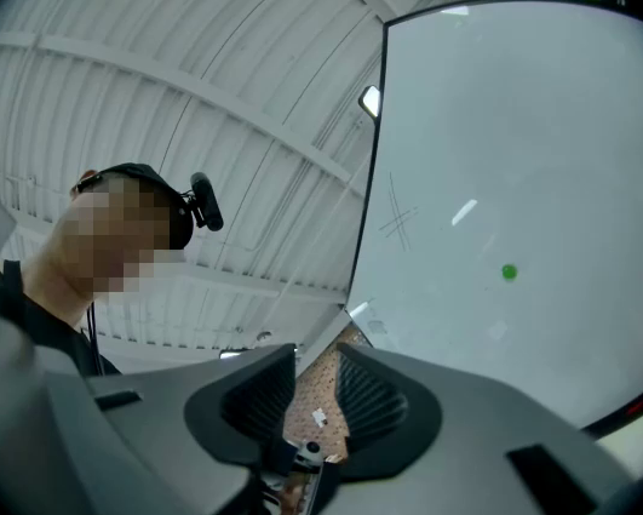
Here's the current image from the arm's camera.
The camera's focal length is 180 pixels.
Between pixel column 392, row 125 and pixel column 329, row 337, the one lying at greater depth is pixel column 329, row 337.
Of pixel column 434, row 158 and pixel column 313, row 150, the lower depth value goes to pixel column 434, row 158.
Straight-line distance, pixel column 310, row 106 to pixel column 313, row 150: 0.4 m.
